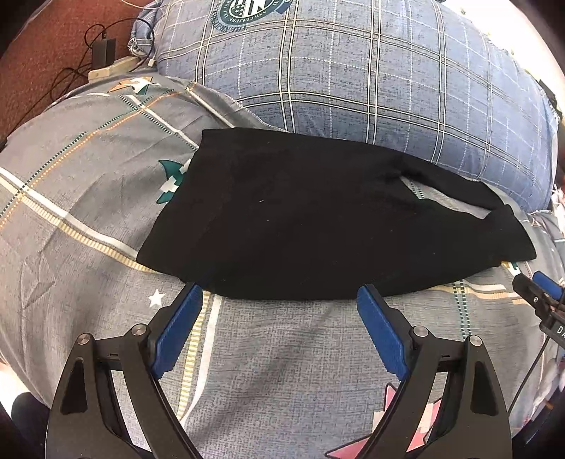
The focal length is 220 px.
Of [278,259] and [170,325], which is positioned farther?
[278,259]

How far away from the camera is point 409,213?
204 millimetres

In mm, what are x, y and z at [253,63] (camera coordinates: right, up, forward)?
(-47, 293, 297)

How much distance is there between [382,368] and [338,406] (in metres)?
0.042

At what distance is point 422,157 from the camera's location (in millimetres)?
357

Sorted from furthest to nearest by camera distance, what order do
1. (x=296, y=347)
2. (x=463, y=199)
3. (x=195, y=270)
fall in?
(x=463, y=199)
(x=195, y=270)
(x=296, y=347)

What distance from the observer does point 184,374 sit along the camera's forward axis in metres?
0.113

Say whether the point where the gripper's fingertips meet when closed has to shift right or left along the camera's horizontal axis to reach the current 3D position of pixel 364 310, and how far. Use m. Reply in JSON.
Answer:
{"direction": "right", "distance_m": 0.043}

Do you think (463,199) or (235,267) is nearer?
(235,267)

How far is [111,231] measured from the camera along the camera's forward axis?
15.8cm

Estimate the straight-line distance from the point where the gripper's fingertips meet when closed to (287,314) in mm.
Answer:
31

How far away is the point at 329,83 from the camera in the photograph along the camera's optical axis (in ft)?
1.002

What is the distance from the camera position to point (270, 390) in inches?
4.37

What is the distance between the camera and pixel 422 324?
13.9 cm

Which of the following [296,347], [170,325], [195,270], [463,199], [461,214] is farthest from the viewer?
[463,199]

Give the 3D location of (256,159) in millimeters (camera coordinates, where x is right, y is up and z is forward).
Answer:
(-29, 87, 255)

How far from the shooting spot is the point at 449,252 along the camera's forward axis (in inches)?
6.83

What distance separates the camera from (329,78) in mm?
300

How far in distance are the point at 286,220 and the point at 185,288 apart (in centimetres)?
10.6

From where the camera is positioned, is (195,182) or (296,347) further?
(195,182)

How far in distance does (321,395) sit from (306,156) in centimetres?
25.2

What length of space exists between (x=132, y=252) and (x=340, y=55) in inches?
16.56

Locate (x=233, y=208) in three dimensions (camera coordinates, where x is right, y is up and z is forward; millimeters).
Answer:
(-43, 21, 195)

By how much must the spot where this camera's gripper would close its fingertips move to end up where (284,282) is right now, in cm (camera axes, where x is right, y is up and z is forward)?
(0.3, -0.2, 2.3)

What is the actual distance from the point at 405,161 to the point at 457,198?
121mm

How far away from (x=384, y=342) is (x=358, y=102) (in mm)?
375

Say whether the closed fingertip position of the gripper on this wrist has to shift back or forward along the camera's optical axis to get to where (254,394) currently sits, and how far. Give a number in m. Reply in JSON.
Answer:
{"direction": "back", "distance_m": 0.022}
